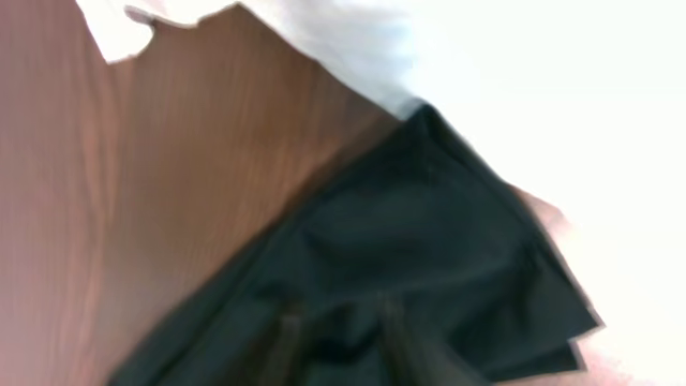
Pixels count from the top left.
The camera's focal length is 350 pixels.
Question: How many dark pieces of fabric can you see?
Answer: I can see one.

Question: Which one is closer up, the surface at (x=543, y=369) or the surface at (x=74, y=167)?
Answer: surface at (x=543, y=369)

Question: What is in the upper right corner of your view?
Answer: It is a bright white material that looks like cloth.

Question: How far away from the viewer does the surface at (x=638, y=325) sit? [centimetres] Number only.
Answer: 14.7

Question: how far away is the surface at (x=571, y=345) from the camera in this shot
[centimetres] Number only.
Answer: 15.7

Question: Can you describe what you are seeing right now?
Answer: I see a dark, folded piece of fabric on a brown wood-grain surface, with a bright white, cloth-like material beside it.

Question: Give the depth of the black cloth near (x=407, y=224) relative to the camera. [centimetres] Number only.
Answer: 17.3

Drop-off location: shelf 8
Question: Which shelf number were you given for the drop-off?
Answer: Shelf 8

